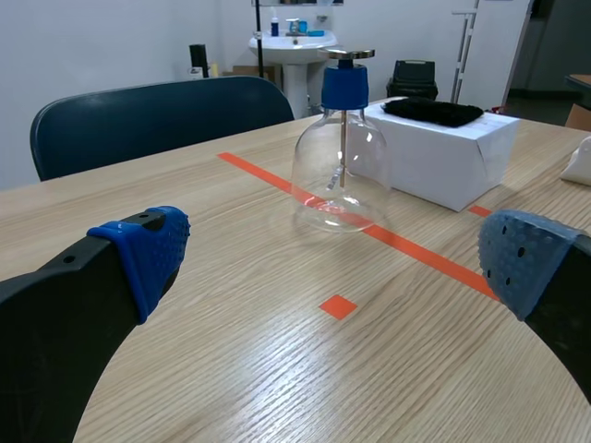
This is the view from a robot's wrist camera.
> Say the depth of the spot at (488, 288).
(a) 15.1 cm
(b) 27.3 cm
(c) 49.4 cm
b
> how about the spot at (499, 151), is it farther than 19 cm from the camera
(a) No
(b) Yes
b
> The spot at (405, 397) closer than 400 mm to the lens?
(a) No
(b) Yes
b
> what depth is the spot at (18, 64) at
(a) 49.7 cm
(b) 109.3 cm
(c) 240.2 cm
b
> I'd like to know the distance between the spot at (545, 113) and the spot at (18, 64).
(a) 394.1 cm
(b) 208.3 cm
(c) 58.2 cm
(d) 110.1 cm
a
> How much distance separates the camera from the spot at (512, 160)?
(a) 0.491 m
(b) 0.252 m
a
